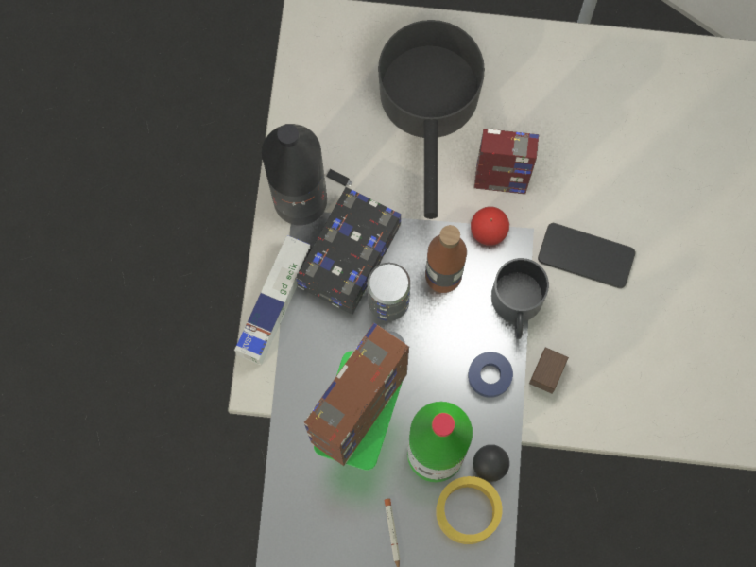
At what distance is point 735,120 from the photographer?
2.38 m

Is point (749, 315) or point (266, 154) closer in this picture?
point (266, 154)

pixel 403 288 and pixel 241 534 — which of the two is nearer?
pixel 403 288

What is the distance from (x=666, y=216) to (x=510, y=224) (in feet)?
0.83

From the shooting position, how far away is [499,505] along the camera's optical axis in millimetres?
2185

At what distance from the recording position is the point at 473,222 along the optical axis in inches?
90.45

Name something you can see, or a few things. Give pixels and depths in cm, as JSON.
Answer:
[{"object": "box", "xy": [349, 249], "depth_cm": 226.9}]

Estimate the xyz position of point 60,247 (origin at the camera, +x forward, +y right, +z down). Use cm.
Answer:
(330.2, -72.5, -8.3)

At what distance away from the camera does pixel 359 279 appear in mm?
2258

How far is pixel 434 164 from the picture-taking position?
2.25 metres

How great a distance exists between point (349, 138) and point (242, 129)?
1.03 metres

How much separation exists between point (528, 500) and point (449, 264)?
44.60 inches

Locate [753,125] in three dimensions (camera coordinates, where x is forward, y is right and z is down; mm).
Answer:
(2383, 618, -260)

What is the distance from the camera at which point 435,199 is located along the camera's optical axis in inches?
87.76

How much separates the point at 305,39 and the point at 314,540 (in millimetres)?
828

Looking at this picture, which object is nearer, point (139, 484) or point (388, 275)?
point (388, 275)

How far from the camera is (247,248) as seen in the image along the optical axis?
329.9cm

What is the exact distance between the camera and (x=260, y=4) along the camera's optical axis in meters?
3.45
